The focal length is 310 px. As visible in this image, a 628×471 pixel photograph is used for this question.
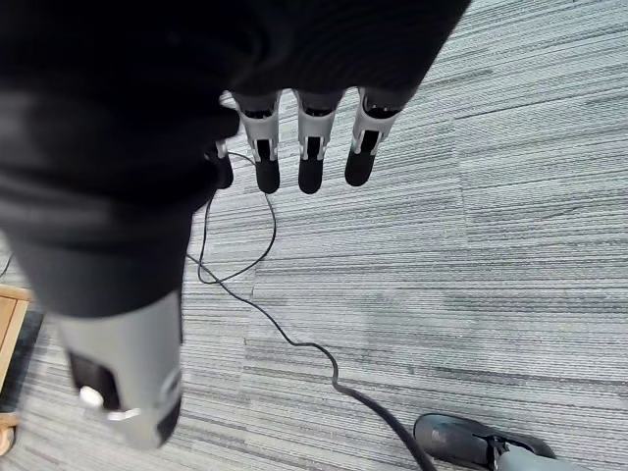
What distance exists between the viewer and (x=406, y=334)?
0.53 meters

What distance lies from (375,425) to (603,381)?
0.33 m

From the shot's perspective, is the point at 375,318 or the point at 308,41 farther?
the point at 375,318

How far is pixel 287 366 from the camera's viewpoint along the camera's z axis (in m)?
0.60

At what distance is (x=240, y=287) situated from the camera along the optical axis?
696mm

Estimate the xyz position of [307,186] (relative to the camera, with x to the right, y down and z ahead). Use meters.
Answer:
(0.000, -0.043, 0.197)

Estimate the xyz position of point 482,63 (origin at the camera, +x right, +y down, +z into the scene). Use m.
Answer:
(0.361, -0.392, 0.635)

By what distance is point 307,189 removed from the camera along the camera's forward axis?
0.20 m

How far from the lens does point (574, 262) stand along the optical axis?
1.577 ft

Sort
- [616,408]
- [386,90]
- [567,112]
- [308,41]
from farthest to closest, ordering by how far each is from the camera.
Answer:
[567,112] → [616,408] → [386,90] → [308,41]

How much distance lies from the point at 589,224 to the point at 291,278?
0.52 meters

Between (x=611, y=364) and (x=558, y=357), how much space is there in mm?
64

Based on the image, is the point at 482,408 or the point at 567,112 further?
the point at 567,112

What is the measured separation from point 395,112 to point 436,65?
2.302 ft

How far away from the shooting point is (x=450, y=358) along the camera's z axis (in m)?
0.50

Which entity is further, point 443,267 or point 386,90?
point 443,267

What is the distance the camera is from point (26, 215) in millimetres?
48

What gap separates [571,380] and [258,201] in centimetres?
67.0

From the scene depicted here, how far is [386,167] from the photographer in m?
0.65

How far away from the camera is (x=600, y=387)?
42.9cm

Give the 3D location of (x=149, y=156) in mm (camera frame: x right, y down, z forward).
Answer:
(-26, -16, 50)

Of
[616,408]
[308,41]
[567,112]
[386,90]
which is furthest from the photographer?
[567,112]

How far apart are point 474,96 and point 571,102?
6.35 inches
